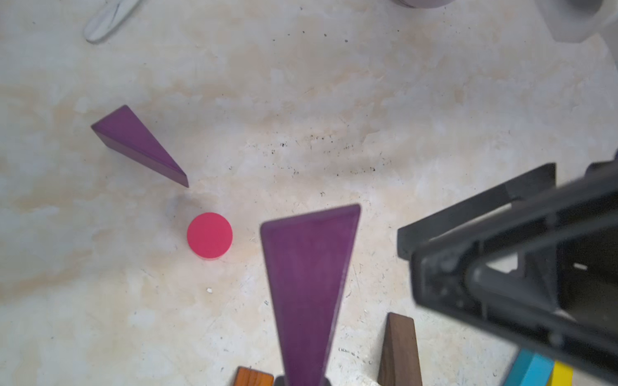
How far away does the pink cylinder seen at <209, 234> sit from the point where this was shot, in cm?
18.1 cm.
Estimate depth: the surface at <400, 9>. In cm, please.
34.3 cm.
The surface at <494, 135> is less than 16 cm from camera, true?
No.
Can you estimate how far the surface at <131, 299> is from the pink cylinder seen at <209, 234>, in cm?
7.2 cm.
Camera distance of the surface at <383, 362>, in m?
0.234 m.
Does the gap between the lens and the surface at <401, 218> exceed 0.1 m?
Yes.
